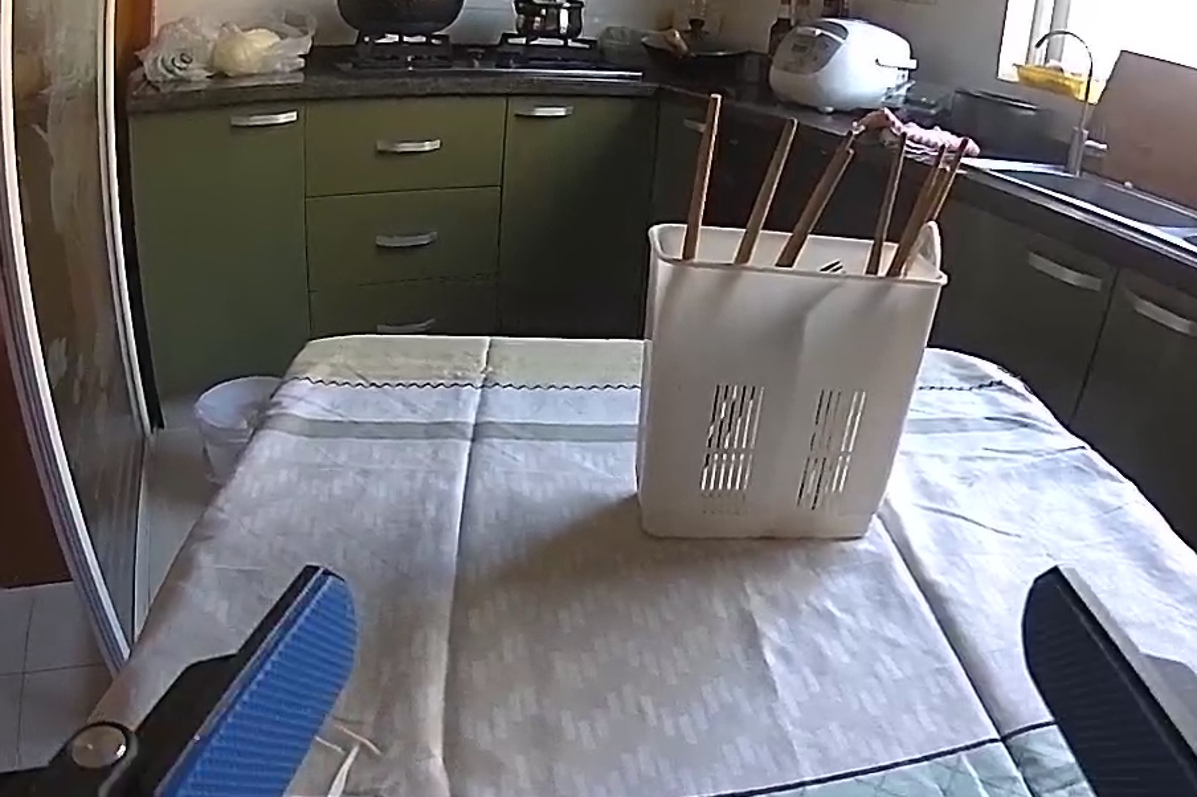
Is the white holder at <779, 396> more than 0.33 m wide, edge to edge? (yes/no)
no
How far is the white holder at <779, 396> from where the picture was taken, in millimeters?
The camera is 403 mm from the white holder at <779, 396>.
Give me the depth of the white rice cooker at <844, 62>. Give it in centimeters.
It's about 168.0 cm away.
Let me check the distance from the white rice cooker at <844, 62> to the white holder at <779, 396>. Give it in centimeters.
Approximately 146.3 cm.
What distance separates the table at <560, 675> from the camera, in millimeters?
335 mm, roughly.
